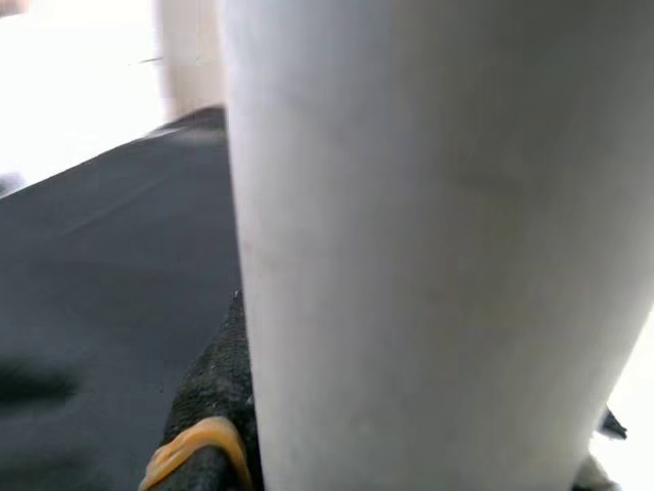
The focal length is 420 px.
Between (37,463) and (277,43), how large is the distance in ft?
0.847

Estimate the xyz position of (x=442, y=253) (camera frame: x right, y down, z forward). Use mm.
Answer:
(12, 1, 44)

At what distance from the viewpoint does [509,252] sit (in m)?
0.044

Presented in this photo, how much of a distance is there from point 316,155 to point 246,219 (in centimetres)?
1.5

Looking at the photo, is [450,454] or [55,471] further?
[55,471]

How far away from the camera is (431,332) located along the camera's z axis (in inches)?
1.88

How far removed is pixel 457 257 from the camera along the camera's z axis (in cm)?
4.4

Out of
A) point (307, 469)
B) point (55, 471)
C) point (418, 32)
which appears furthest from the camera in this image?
point (55, 471)

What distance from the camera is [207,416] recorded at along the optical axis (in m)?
0.062

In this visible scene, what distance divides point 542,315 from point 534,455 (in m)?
0.024

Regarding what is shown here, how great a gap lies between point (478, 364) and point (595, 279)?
16 millimetres

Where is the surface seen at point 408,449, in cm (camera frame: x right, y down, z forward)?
(1.0, 2.8, 5.5)

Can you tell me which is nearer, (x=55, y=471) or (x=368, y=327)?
(x=368, y=327)

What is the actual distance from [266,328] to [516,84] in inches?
1.64

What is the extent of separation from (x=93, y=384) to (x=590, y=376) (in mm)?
271

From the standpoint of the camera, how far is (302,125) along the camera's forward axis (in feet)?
0.144

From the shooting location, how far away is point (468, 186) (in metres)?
0.041

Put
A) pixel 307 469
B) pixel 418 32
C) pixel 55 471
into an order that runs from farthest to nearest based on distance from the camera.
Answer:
pixel 55 471 → pixel 307 469 → pixel 418 32

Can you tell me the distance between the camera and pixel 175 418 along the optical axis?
0.063 metres

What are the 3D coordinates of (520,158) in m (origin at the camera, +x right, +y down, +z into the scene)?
(0.019, -0.008, 0.040)

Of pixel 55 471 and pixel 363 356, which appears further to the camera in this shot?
pixel 55 471

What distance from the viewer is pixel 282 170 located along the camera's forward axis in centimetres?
4.7

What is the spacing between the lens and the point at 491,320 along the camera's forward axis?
0.154ft
